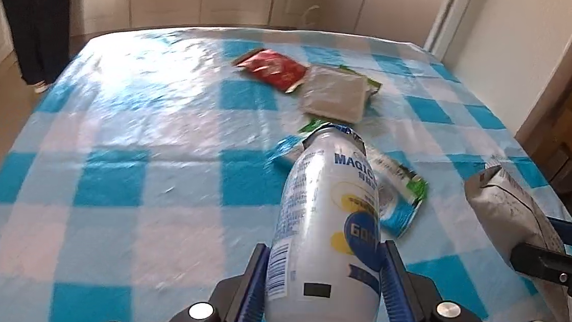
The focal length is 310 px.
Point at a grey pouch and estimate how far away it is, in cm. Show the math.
Location: (335, 93)
Edges: (302, 85), (365, 102)
Size in pixels = sqrt((365 - 302)**2 + (102 - 85)**2) = 65 px
Physical size ~ 6.6 cm
Depth = focal length * physical size / size in pixels = 310 * 6.6 / 65 = 31.5 cm
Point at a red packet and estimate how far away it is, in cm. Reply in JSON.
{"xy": [274, 71], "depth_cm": 32.5}
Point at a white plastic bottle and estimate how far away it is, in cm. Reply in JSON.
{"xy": [324, 226], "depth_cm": 10.4}
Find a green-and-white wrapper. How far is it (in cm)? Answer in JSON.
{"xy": [396, 190], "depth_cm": 23.9}
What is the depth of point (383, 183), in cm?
23.6
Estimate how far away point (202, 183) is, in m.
0.208
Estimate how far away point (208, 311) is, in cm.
7.4
